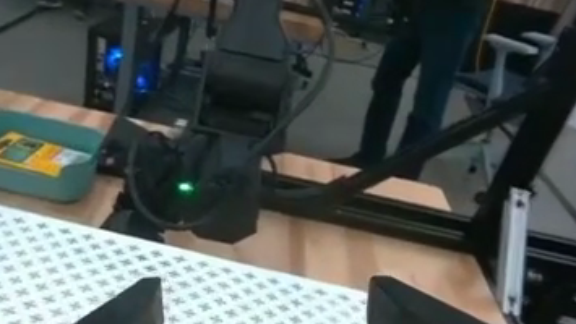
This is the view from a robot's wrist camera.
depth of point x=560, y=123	63.8 cm.
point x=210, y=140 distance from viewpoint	44.8 cm.
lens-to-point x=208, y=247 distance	58.9 cm.
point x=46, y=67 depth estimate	295.6 cm.
